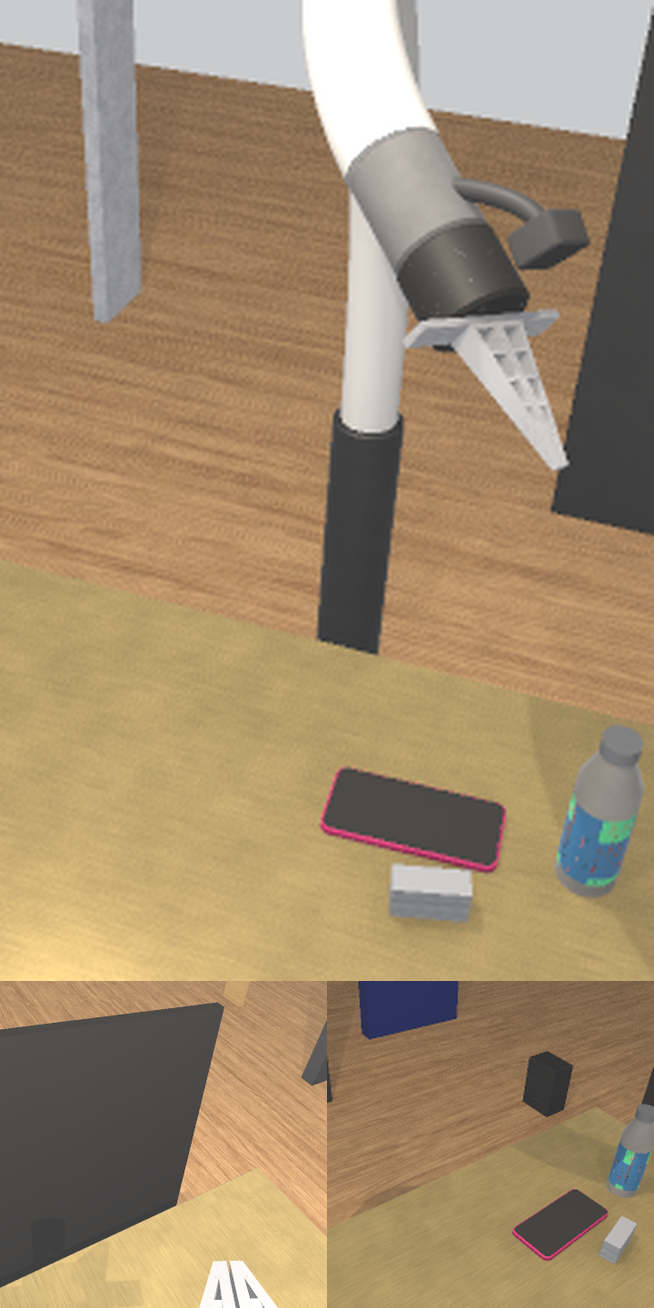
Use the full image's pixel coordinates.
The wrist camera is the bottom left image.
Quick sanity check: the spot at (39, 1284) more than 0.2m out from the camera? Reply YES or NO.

YES

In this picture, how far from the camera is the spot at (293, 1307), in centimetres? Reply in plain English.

In this image, the depth of the spot at (293, 1307) is roughly 51.7cm.

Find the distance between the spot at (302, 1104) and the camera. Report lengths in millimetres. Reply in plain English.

The range from the camera to the spot at (302, 1104) is 2305mm.

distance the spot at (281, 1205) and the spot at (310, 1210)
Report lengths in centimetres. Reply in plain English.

The real-world distance between the spot at (281, 1205) and the spot at (310, 1210) is approximately 116.3cm.

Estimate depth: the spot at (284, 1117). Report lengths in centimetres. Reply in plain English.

The range from the camera to the spot at (284, 1117) is 217.9cm.

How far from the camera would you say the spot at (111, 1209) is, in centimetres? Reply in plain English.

In camera coordinates, the spot at (111, 1209) has a depth of 91.2cm.

